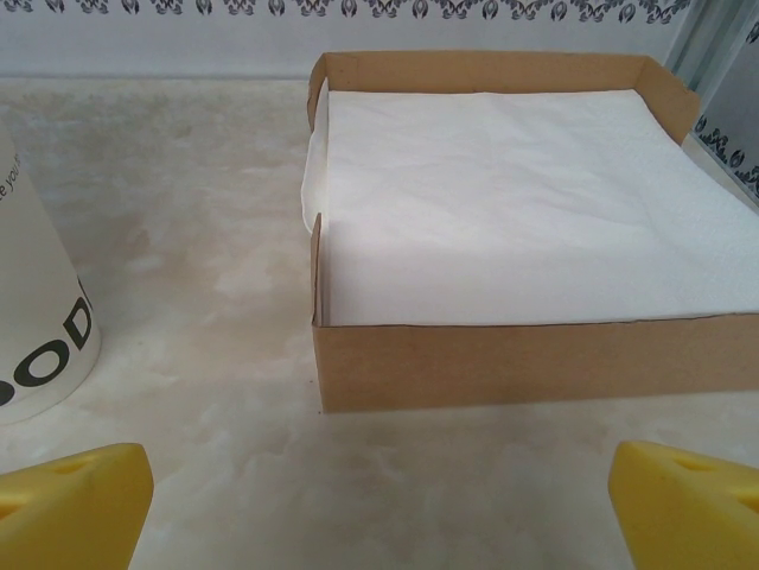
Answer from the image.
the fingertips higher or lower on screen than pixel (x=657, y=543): higher
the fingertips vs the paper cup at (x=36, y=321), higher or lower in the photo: lower
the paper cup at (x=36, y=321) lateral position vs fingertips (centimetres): left by 11.8
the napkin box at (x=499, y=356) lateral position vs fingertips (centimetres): right by 4.2
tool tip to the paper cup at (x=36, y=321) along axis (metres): 0.070
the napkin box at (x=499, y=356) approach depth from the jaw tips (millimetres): 68
